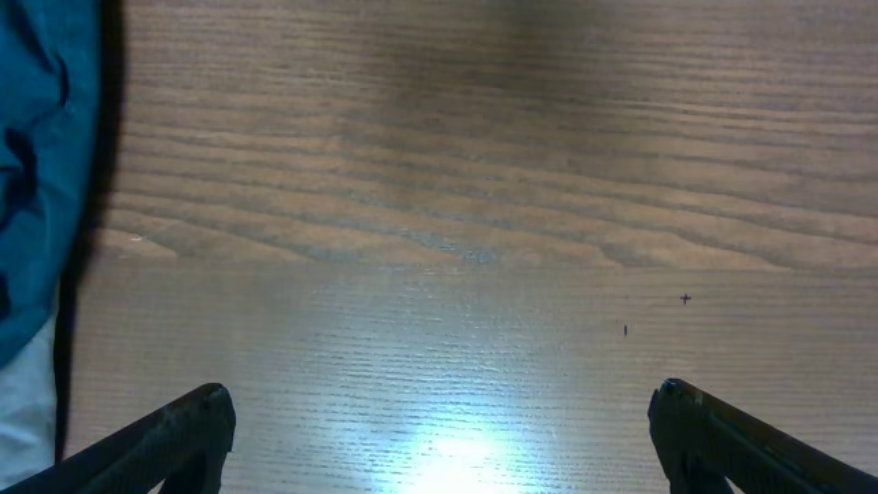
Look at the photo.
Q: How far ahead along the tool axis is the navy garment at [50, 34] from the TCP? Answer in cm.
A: The approach-axis offset between the TCP and the navy garment at [50, 34] is 17.4cm.
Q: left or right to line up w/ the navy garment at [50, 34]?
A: For alignment with the navy garment at [50, 34], the direction of travel is left.
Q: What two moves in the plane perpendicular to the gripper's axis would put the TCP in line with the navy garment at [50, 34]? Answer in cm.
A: In gripper coordinates, pointing the fingers straight at the navy garment at [50, 34] calls for a shift of 19.7cm to the left and 7.1cm up.
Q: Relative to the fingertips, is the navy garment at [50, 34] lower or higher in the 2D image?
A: In the 2D image, the navy garment at [50, 34] appears higher than the fingertips.
